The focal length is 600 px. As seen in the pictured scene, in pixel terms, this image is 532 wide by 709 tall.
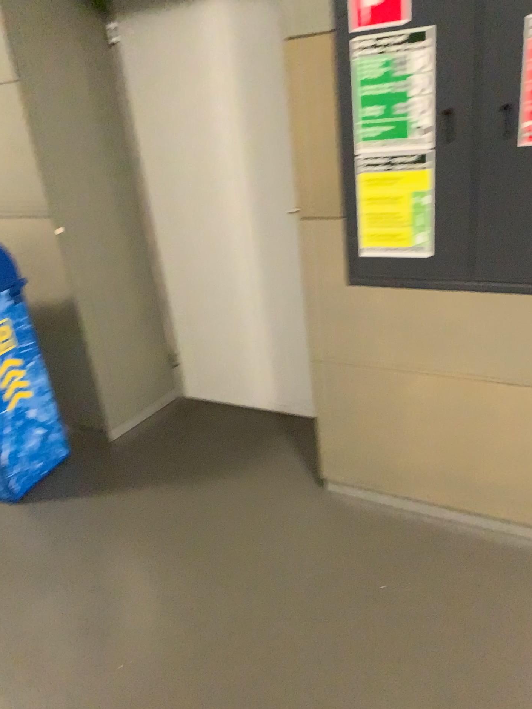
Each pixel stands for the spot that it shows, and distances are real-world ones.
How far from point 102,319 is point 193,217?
0.62m

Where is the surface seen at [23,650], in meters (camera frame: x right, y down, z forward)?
(-0.73, 0.90, 1.82)

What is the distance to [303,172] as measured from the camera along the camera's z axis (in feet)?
6.75

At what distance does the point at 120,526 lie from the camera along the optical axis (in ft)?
7.54

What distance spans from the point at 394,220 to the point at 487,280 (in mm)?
319

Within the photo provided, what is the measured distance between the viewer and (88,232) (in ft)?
8.31

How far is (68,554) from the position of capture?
219 centimetres

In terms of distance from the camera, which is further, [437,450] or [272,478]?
[272,478]

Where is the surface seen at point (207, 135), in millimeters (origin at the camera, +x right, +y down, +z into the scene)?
(-247, -925, 2529)

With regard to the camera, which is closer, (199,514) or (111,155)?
(199,514)

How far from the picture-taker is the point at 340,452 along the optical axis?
2263 millimetres

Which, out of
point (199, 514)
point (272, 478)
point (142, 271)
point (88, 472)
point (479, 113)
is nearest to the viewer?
point (479, 113)

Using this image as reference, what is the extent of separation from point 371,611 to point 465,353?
83cm

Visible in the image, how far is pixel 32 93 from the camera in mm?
2246

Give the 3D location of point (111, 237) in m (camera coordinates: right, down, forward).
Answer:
(-0.68, -0.52, 2.65)

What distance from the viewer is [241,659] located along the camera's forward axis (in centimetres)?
171

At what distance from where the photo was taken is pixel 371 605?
5.99ft

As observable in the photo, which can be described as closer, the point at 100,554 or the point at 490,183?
the point at 490,183

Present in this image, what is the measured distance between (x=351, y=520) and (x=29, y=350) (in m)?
1.46

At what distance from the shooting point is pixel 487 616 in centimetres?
175

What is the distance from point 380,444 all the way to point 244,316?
100cm

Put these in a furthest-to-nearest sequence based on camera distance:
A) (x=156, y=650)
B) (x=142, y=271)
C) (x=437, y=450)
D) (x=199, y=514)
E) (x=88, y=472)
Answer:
(x=142, y=271), (x=88, y=472), (x=199, y=514), (x=437, y=450), (x=156, y=650)

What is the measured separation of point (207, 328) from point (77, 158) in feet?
3.25
